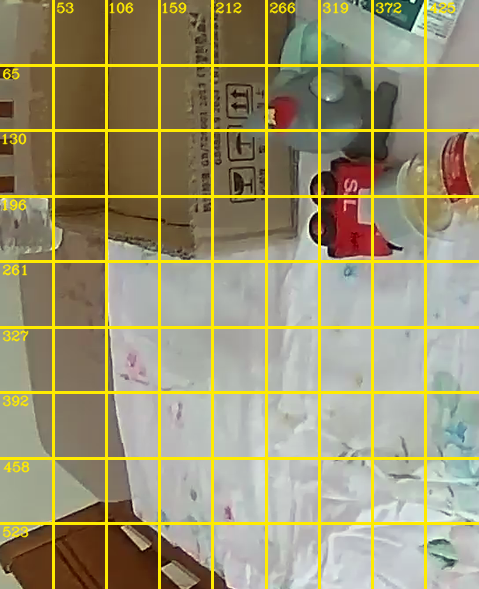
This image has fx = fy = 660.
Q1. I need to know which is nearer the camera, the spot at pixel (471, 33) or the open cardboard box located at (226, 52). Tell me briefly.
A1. The spot at pixel (471, 33) is nearer.

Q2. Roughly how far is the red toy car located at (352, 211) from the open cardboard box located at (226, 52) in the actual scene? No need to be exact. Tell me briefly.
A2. 118 mm

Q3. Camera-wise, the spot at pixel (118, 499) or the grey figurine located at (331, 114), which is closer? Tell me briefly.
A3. The closer one is the grey figurine located at (331, 114).

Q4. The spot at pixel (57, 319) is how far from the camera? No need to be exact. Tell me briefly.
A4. 760 mm.

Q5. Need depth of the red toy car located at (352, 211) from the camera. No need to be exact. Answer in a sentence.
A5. The camera is 331 mm from the red toy car located at (352, 211).

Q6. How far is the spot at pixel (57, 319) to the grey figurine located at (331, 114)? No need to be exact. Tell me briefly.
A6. About 544 mm, straight-line.

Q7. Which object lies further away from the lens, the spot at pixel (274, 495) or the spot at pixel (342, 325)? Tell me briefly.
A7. The spot at pixel (274, 495), I'd say.

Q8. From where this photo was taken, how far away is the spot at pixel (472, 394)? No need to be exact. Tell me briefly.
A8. About 319 mm.

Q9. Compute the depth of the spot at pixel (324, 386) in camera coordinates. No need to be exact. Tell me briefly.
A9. 405 mm.

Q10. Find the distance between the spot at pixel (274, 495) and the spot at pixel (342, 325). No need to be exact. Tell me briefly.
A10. Roughly 154 mm.

